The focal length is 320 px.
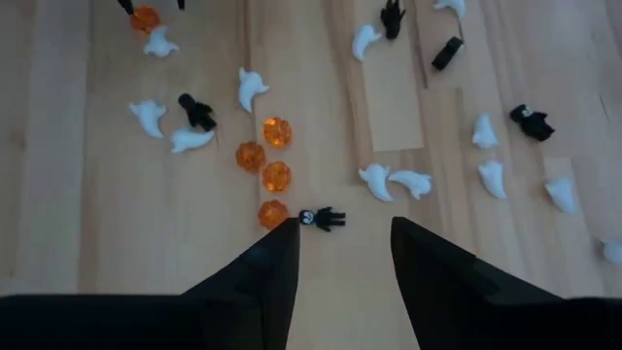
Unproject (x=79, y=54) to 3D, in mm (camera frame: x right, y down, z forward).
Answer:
(-197, -102, 264)

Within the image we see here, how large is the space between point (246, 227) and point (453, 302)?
193mm

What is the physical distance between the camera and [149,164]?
248mm

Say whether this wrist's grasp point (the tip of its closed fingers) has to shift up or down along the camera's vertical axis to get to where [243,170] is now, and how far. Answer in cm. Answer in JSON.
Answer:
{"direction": "up", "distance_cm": 2.3}

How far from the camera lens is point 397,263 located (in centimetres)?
9.9

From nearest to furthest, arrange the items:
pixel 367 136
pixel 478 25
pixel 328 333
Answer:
pixel 328 333 < pixel 367 136 < pixel 478 25

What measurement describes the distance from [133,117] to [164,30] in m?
0.081

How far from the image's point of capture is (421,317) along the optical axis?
3.24 inches

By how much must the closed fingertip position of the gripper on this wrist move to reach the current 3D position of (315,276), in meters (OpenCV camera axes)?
(-0.009, 0.056, 0.127)

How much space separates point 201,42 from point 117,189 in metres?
0.139

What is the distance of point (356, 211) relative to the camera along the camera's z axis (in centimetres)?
24.6

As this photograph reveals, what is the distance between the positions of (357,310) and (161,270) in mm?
147

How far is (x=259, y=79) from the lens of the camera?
0.843 feet

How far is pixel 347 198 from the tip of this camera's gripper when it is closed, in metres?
0.140

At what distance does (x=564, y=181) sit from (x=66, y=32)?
432 millimetres

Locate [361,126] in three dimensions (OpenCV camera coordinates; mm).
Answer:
(39, -40, 259)

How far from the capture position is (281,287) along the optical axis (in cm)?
7.7

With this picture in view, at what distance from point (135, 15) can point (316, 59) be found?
0.522 ft

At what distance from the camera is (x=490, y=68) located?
10.72 inches

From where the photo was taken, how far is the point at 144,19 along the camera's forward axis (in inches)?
10.53

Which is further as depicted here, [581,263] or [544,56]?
[544,56]

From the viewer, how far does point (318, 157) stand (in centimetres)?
25.3

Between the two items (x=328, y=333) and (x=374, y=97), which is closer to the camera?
(x=328, y=333)

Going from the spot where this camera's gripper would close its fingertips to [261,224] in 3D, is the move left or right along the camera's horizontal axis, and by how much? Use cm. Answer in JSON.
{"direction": "left", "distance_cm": 4.9}

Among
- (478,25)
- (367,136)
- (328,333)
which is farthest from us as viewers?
(478,25)

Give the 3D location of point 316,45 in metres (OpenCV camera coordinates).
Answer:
(0.003, -0.113, 0.272)
